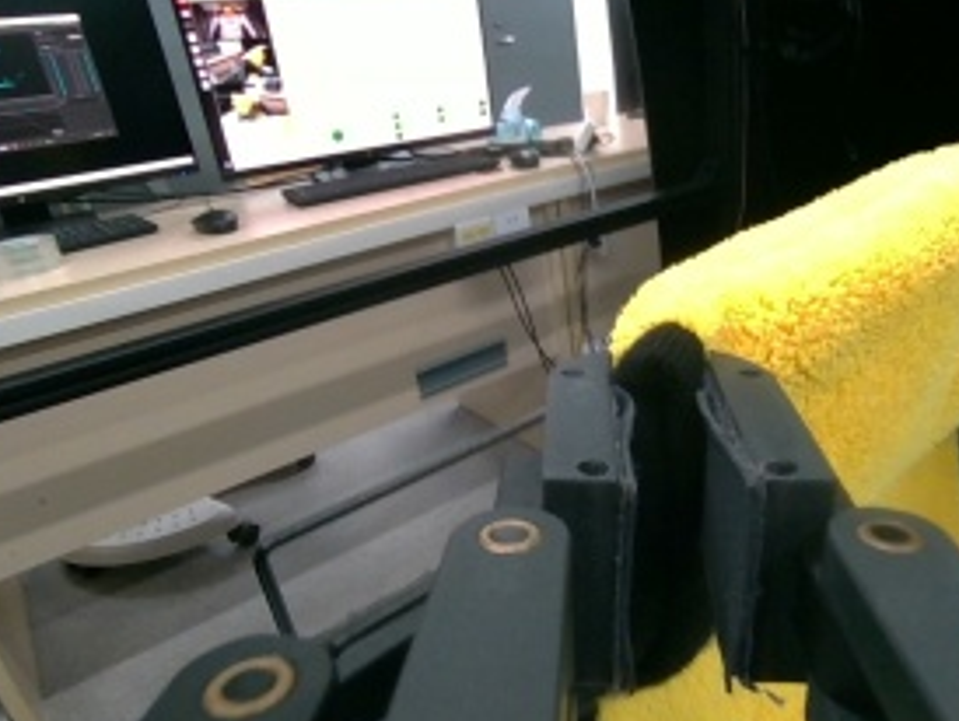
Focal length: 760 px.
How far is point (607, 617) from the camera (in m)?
0.079
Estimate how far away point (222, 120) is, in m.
1.459
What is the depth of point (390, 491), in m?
1.744
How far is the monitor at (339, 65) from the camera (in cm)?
154.1
